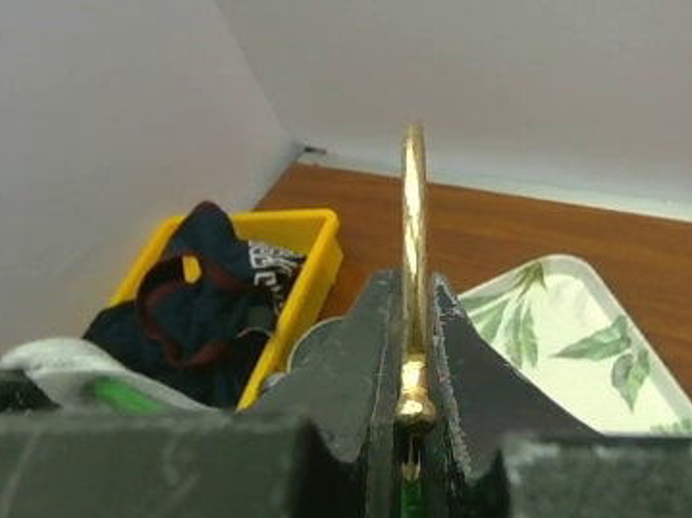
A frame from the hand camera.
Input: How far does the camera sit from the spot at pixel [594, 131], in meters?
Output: 0.755 meters
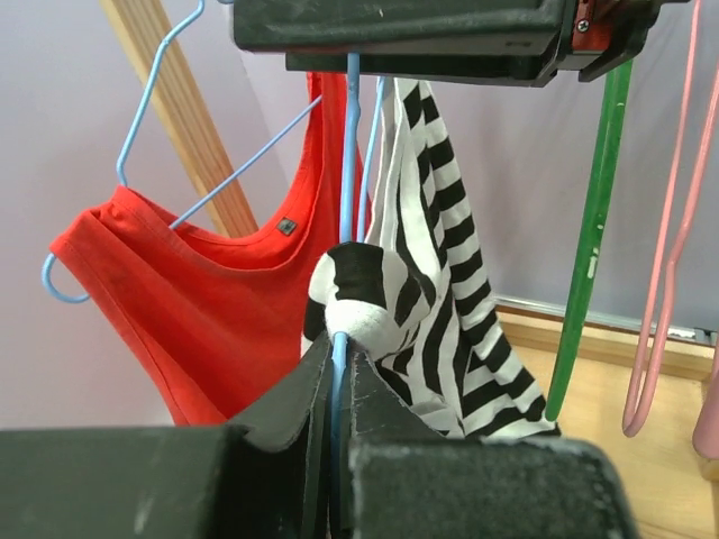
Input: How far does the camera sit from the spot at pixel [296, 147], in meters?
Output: 0.739 meters
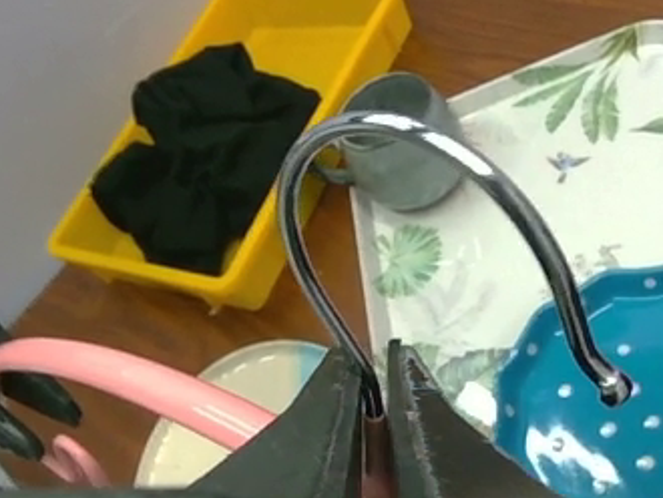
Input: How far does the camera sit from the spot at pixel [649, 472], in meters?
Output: 0.446 meters
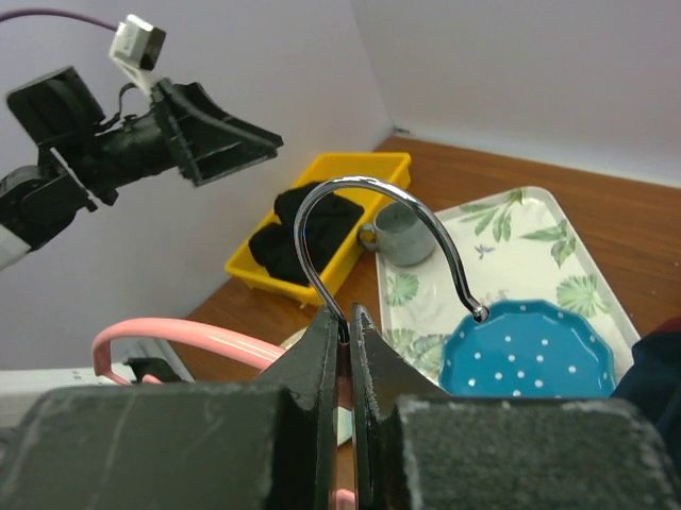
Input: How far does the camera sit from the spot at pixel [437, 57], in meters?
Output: 0.830 meters
